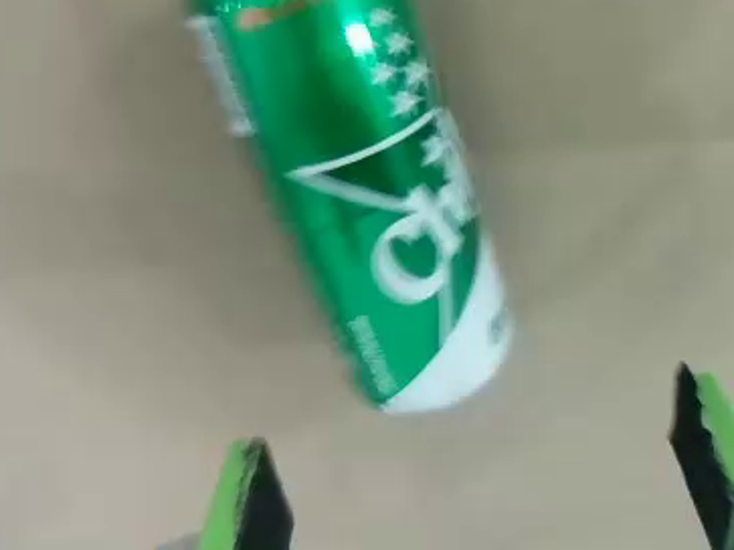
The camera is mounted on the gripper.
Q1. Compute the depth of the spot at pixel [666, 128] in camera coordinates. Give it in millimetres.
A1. 220

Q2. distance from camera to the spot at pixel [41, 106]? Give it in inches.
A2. 7.8

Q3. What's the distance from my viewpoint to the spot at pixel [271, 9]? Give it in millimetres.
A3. 141

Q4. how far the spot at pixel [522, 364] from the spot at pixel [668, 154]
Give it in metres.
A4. 0.093

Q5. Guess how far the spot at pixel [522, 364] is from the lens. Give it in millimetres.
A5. 264

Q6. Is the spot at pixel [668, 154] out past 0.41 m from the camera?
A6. No.

